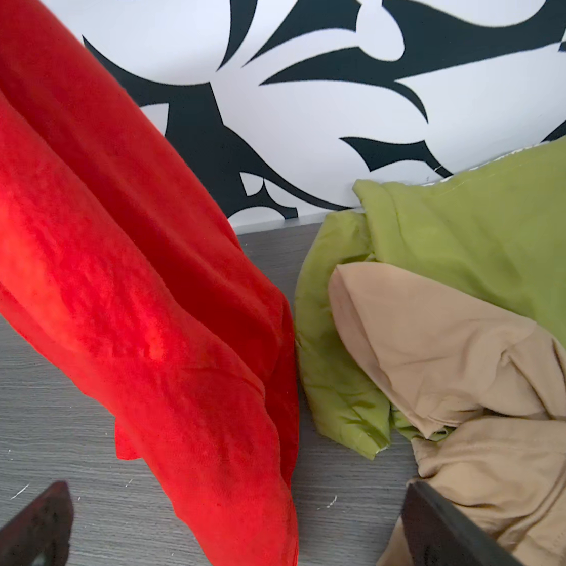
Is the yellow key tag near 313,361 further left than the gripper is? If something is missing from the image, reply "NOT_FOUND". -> NOT_FOUND
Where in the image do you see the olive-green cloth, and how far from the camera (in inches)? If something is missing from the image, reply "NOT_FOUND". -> 565,233, 11.7 in
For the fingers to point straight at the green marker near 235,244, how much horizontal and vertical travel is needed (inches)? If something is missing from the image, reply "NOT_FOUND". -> NOT_FOUND
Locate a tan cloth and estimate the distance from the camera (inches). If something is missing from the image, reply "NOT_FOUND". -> 513,443, 8.3 in
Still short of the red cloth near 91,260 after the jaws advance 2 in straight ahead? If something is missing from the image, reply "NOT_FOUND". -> Nope.
